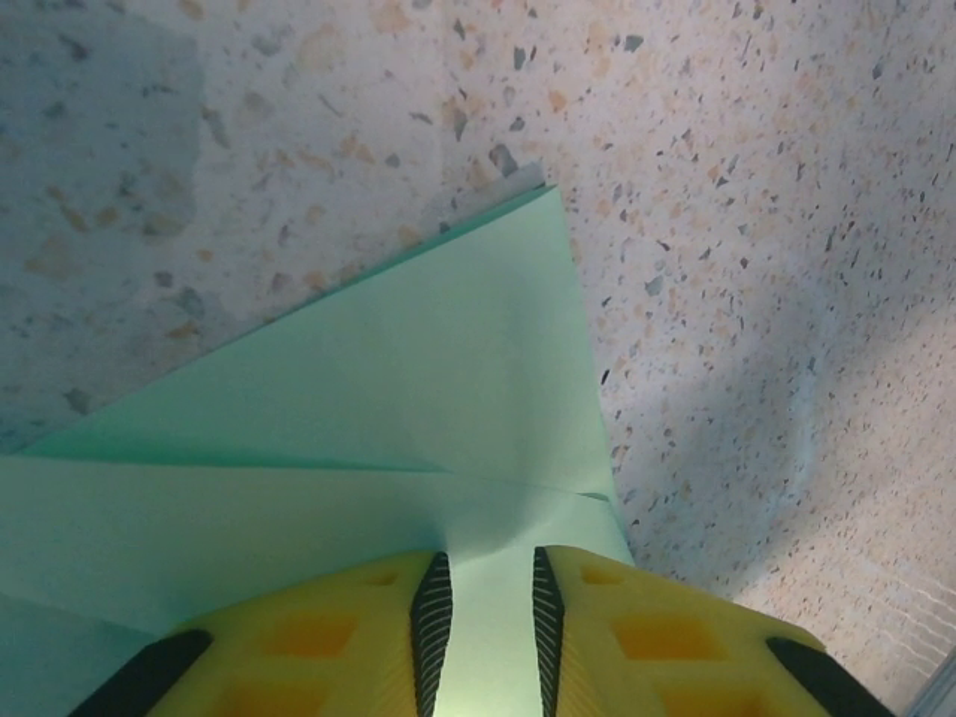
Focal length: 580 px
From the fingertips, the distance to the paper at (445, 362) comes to 1.4 in.
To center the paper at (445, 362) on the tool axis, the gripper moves 0.2 in left and 1.4 in up.
